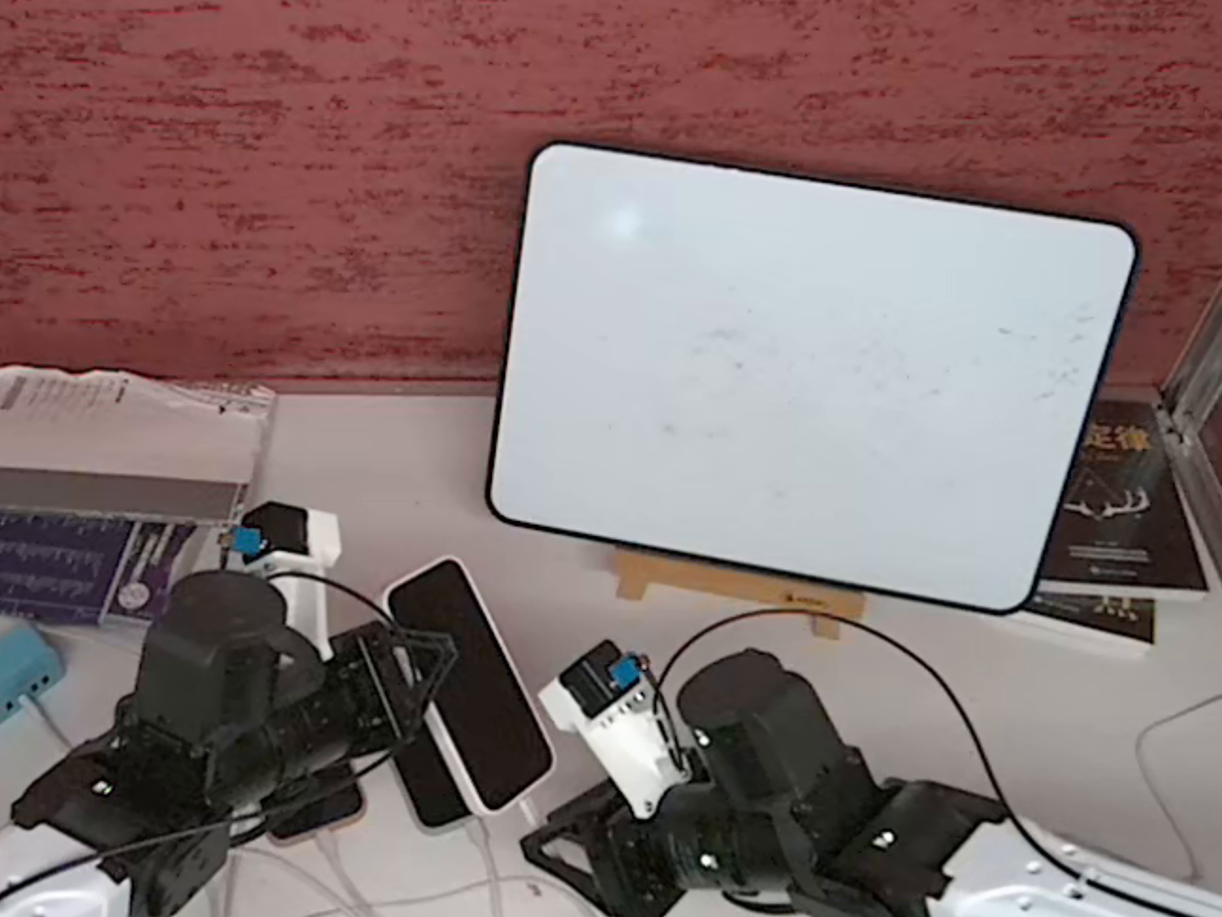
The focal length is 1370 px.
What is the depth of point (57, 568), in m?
1.070
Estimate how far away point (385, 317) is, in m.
1.210
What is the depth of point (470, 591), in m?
0.845
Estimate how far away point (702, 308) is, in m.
0.978
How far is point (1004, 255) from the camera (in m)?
0.915
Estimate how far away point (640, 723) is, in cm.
74.8
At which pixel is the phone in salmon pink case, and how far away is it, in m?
(312, 808), 0.958 m
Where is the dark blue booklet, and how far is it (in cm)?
(85, 565), 106.9 cm
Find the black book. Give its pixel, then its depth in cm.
(1119, 548), 109.1 cm
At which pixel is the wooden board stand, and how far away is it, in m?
(634, 574), 1.073 m
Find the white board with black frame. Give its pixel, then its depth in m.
(896, 393), 0.969 m
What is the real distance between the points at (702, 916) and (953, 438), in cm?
37.6
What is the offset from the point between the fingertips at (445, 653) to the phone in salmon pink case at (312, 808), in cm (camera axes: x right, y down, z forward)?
-9.7, 12.2, 13.8
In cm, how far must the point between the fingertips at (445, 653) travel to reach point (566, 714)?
9.6
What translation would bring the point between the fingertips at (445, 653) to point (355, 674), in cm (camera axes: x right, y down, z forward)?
-4.6, 0.1, -9.6
